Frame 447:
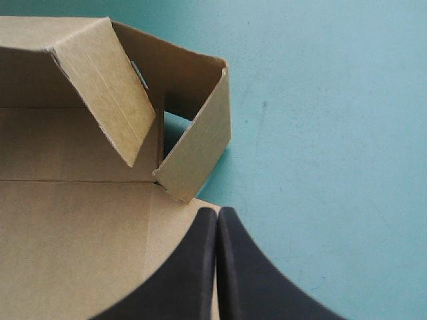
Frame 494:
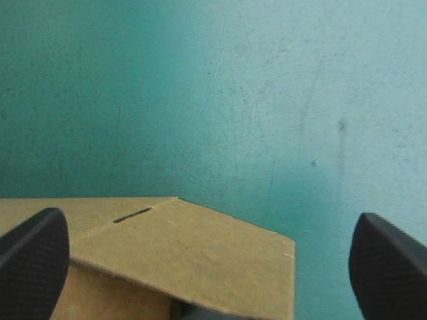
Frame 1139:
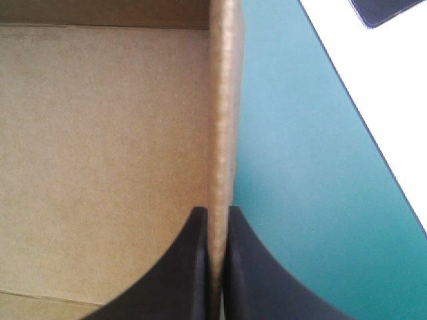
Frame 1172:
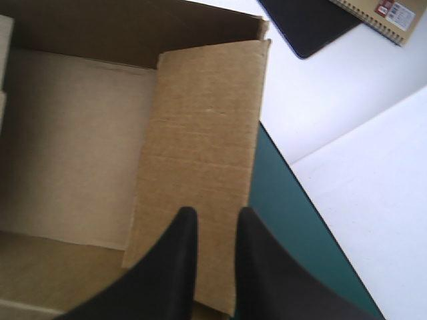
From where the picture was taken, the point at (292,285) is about 73 mm away.
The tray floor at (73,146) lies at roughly 314 mm from the camera.
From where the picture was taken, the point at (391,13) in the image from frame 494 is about 323 mm away.
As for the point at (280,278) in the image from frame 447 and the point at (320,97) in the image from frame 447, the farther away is the point at (320,97) in the image from frame 447.
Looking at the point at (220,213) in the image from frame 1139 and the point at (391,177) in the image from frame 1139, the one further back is the point at (391,177) in the image from frame 1139.
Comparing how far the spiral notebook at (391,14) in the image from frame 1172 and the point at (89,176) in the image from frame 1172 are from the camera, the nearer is the point at (89,176) in the image from frame 1172.
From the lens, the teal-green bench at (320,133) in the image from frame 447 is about 440 mm away.
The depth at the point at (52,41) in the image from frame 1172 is 299 mm.
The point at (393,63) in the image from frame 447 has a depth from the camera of 478 mm.
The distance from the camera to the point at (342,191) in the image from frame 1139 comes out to 270 mm.
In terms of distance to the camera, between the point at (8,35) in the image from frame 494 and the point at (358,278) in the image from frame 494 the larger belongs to the point at (8,35) in the image from frame 494.
